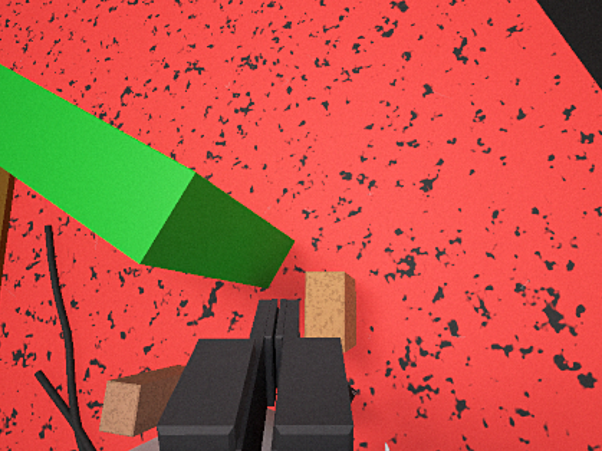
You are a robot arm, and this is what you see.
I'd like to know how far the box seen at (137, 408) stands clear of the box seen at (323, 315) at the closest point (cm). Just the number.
8.4
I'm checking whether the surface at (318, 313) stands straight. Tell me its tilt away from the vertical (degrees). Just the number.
90
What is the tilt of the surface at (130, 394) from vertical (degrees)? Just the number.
88
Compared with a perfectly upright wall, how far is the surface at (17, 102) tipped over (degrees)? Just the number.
90
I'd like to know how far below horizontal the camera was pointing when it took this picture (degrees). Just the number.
71
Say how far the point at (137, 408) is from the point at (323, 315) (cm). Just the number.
10.6
